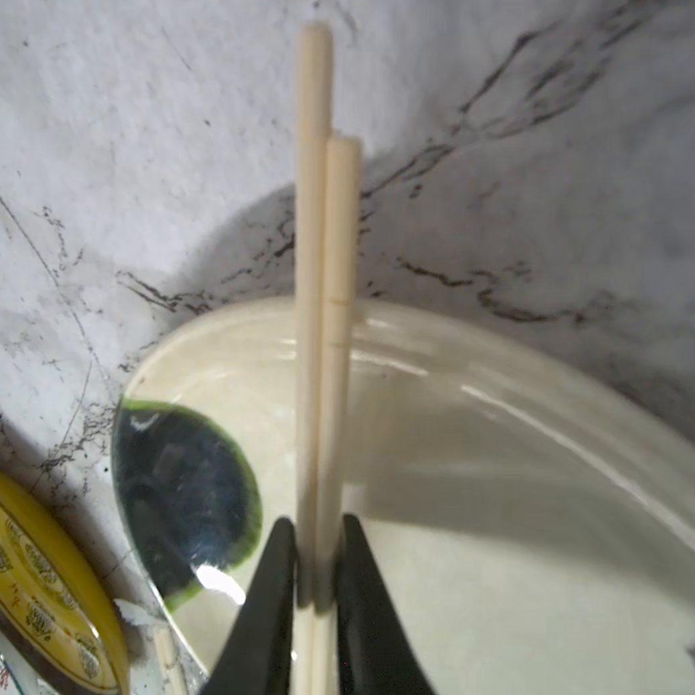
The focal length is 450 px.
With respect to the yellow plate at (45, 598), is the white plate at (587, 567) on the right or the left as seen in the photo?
Right
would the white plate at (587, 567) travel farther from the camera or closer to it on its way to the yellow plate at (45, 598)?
Farther
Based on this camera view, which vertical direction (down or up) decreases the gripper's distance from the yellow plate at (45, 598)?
Down
